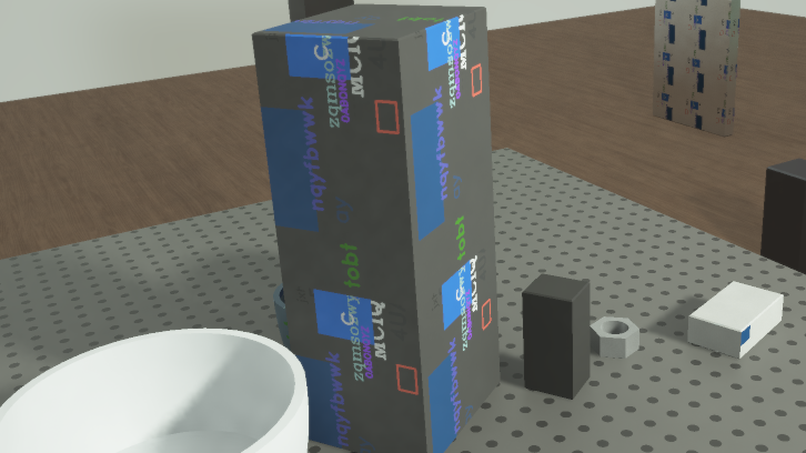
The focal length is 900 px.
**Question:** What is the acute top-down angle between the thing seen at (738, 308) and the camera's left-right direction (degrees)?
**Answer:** approximately 45 degrees

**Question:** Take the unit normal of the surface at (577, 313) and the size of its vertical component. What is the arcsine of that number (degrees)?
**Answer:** approximately 0 degrees

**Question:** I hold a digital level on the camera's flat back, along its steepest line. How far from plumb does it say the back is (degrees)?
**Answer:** approximately 22 degrees

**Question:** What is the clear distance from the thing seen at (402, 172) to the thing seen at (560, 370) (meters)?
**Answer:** approximately 0.015m

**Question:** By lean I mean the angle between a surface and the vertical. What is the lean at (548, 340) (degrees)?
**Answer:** approximately 0 degrees

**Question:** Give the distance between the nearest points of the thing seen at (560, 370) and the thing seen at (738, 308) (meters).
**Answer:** approximately 0.073m

